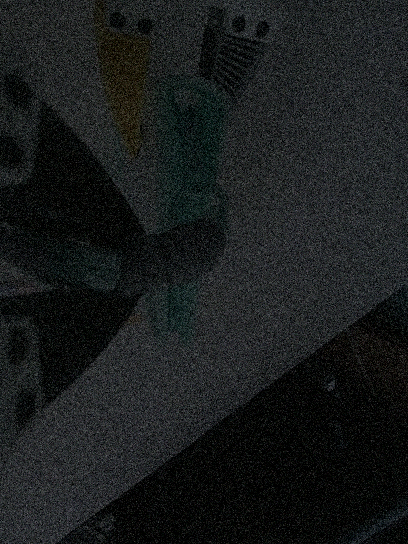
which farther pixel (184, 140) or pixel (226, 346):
pixel (226, 346)
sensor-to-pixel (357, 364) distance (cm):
137.0
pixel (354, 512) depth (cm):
44.2
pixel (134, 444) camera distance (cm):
47.9
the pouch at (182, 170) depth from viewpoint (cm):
15.6
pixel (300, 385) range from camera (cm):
74.1
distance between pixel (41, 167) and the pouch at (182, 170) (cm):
8.0
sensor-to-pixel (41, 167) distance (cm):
8.3
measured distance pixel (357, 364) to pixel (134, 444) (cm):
109.8
